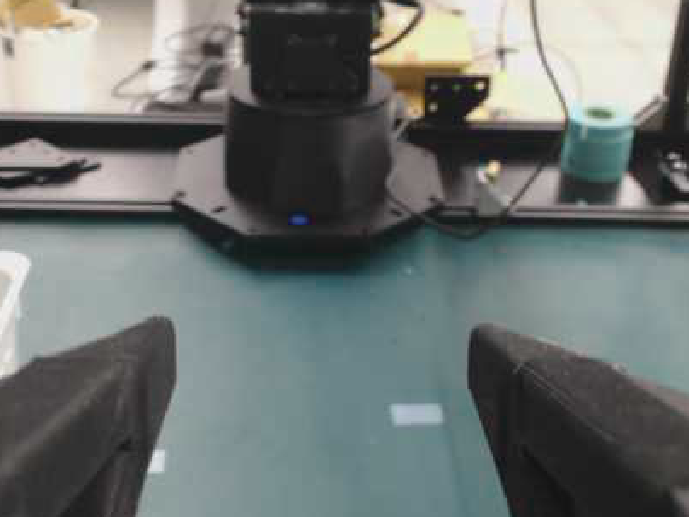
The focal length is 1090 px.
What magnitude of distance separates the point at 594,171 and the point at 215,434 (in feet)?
1.452

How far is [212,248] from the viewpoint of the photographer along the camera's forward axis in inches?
31.10

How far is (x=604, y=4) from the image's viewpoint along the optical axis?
2.935 m

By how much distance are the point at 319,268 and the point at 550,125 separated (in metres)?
0.305

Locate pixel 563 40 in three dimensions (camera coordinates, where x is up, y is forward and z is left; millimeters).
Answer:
(513, 2596, -514)

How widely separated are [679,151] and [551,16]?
1.910 m

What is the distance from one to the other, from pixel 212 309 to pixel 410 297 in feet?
0.441

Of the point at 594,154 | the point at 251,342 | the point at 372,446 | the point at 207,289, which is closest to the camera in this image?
the point at 372,446

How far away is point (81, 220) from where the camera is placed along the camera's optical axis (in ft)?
2.700

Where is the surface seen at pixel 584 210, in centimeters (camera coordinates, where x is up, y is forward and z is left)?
(3.7, 84.8, -18.5)

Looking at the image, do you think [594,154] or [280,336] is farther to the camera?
[594,154]

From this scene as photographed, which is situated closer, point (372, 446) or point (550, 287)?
point (372, 446)

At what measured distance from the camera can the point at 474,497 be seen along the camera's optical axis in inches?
22.14

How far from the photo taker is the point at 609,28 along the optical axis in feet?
8.963

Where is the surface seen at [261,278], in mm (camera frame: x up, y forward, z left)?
(-14, 754, 58)

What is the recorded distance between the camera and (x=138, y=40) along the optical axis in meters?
1.867

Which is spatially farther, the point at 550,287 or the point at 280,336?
the point at 550,287

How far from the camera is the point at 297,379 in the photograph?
0.649m

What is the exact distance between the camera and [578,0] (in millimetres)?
2961

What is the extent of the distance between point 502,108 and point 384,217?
1.112ft

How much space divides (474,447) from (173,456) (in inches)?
6.52

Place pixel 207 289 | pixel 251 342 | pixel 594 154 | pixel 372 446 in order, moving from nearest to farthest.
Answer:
pixel 372 446 < pixel 251 342 < pixel 207 289 < pixel 594 154

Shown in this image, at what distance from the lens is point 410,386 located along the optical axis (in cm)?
64.8
